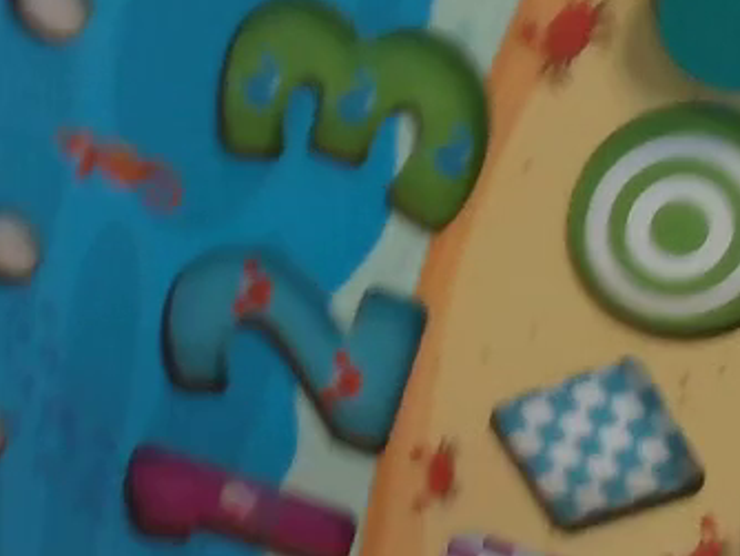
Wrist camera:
Straight-line distance, the spot at 131,484 to the spot at 674,353?
(A) 9.4 centimetres
(B) 3.4 centimetres
(C) 5.7 centimetres
(D) 2.0 centimetres
-> A
The spot at 623,122 and the spot at 1,386: which of them is farther from the lens?
(A) the spot at 1,386
(B) the spot at 623,122
-> A
In this picture, how far from the camera is the spot at 674,353?
(A) 10.4 centimetres
(B) 19.9 centimetres
(C) 38.4 centimetres
(D) 5.4 centimetres
-> B
What distance separates the spot at 131,484 from the camera?
(A) 8.1 centimetres
(B) 38.9 centimetres
(C) 23.1 centimetres
(D) 13.7 centimetres
-> C
